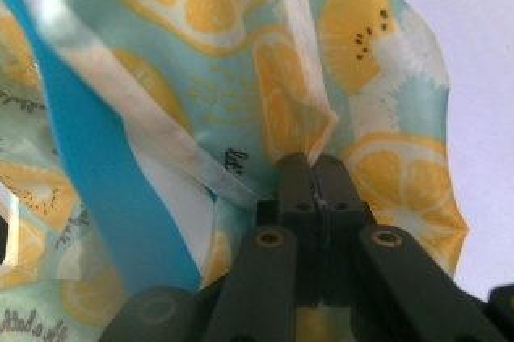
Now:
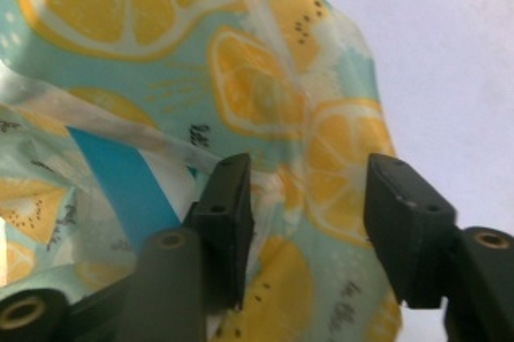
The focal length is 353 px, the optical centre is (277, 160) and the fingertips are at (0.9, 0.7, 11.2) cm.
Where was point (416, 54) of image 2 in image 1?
[477, 58]
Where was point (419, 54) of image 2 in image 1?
[481, 58]
